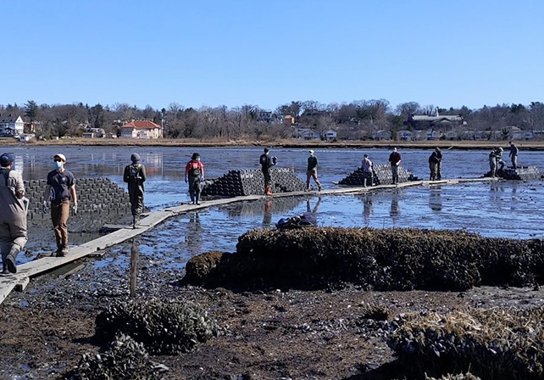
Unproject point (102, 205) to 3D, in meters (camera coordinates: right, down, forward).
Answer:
(-5.12, 0.47, 19.75)

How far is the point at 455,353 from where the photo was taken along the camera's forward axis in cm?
514

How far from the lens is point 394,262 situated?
392 inches

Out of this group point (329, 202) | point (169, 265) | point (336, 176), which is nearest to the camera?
point (169, 265)

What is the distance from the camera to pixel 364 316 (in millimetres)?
7969

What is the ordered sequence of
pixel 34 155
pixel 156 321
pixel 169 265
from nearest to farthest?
pixel 156 321
pixel 169 265
pixel 34 155

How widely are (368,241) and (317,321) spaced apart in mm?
2552

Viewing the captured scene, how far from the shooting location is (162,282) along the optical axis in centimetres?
1029

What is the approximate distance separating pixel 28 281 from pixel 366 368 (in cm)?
602

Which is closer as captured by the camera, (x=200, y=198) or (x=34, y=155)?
(x=200, y=198)

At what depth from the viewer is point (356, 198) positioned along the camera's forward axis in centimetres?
2511

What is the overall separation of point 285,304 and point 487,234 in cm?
844

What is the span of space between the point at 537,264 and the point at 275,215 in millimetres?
10105

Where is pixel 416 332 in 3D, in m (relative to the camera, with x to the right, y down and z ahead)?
(1.20, 1.18, 5.46)

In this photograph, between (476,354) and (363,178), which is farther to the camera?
(363,178)

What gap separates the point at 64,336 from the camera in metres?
7.34

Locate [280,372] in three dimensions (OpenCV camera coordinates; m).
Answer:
(0.08, 1.70, 6.11)

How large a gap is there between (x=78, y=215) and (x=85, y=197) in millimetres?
879

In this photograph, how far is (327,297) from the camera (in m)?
9.27

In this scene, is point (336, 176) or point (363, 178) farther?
point (336, 176)

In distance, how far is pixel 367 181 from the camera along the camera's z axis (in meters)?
31.1

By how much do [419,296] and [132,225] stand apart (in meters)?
8.83

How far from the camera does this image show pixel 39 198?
18281 mm
